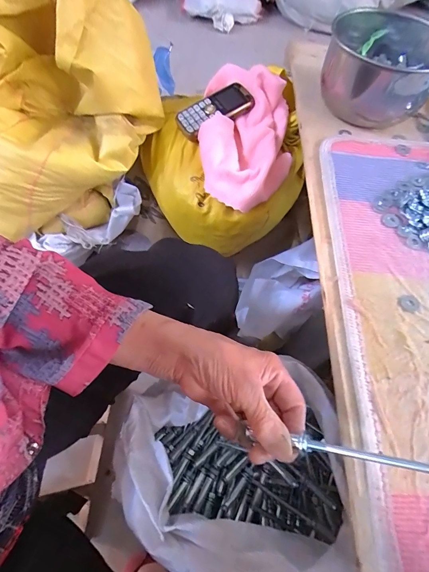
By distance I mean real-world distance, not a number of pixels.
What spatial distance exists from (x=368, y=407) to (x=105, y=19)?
0.557 metres

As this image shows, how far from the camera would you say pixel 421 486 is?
0.810 ft

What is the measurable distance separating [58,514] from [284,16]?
197.1 cm

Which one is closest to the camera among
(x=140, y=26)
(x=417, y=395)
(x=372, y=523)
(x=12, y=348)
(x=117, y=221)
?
(x=372, y=523)

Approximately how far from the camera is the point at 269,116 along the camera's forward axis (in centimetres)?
52.1

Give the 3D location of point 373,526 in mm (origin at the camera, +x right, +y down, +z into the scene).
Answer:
(121, 183, 239)

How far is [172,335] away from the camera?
278 millimetres

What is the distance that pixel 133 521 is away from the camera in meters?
0.349

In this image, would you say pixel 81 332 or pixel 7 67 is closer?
pixel 81 332

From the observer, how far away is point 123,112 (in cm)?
47.6

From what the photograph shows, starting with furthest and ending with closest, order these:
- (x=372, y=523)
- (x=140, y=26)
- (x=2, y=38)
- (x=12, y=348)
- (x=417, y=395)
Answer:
(x=140, y=26)
(x=2, y=38)
(x=12, y=348)
(x=417, y=395)
(x=372, y=523)

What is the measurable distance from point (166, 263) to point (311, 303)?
35.4cm

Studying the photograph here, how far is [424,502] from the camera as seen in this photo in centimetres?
24.3

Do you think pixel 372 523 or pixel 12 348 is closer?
pixel 372 523

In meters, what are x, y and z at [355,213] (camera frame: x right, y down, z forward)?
(0.171, -0.088, 0.380)

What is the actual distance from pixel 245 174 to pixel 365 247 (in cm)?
20.2

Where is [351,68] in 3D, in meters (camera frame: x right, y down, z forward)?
(0.191, -0.302, 0.436)

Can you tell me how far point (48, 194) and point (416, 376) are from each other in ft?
1.815

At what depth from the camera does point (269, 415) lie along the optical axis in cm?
24.9

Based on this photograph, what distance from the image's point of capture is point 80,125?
20.93 inches

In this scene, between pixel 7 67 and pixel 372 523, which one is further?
pixel 7 67

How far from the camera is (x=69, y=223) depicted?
57.5cm

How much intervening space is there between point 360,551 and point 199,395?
0.168m
